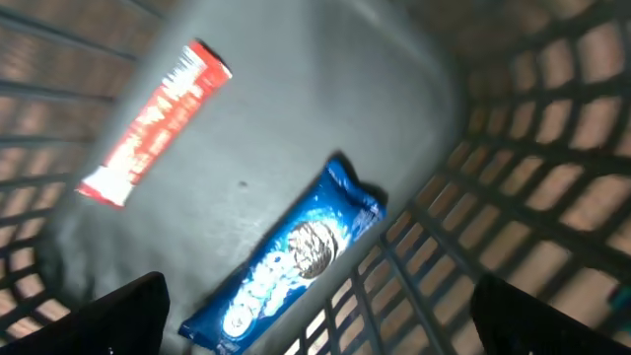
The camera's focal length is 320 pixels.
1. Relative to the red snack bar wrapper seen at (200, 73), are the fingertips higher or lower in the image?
lower
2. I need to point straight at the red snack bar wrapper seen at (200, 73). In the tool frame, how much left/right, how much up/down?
left 0.091 metres, up 0.036 metres
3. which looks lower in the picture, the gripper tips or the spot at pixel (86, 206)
the gripper tips
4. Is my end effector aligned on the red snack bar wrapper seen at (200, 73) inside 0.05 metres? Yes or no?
no
